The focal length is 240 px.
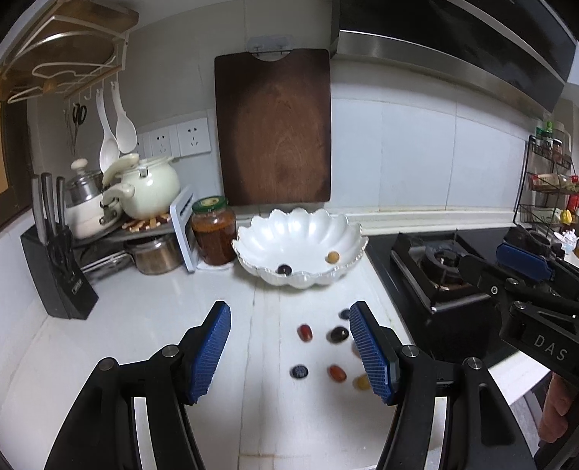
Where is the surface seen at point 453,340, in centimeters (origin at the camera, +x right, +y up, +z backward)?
(27.0, -16.9, -28.9)

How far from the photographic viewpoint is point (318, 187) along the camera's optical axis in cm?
57.4

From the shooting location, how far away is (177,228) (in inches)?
17.11

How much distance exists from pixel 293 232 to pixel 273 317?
0.879ft

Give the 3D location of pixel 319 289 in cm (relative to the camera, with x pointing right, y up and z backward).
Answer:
(5.7, -10.6, -44.3)

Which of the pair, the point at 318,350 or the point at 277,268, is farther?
the point at 277,268

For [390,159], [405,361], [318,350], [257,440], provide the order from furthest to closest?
[390,159] > [318,350] > [257,440] > [405,361]

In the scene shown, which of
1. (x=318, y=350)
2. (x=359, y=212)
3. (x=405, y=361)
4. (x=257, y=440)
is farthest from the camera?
(x=359, y=212)

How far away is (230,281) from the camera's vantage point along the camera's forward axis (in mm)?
479

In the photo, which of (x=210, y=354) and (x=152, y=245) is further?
(x=152, y=245)

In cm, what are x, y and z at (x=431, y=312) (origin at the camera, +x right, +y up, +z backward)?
(25.5, -13.6, -34.9)

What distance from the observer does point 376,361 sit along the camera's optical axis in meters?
0.074

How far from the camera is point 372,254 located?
53.1 centimetres

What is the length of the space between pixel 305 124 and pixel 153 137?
0.397 metres

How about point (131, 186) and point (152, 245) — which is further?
point (152, 245)

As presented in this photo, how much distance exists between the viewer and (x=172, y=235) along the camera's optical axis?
49.0 cm

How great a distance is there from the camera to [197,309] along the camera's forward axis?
0.408 metres

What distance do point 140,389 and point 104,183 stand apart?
0.545m

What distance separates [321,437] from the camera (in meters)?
0.199

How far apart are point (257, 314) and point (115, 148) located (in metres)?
0.506

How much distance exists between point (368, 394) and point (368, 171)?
52.5 cm

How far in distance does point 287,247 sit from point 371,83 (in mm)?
471

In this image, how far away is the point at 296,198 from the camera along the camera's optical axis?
58.7 cm
